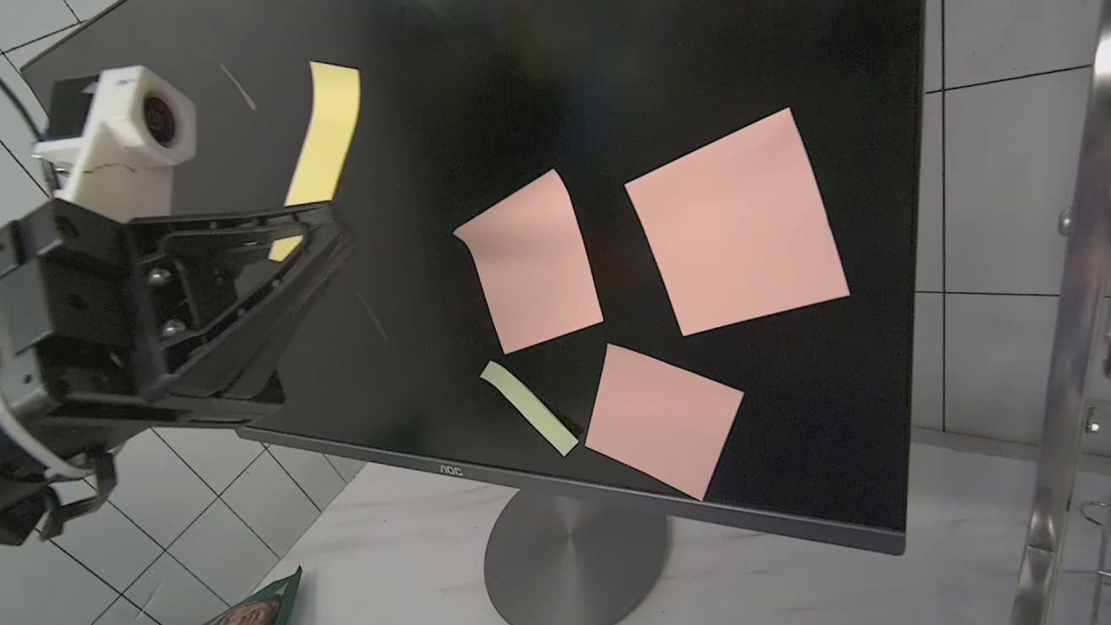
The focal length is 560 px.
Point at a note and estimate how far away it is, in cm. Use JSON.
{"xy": [729, 206], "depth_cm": 25.6}
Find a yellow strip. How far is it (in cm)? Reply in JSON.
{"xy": [494, 374], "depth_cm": 38.2}
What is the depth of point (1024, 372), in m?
0.465
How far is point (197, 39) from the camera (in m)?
0.352
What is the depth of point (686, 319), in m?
0.294
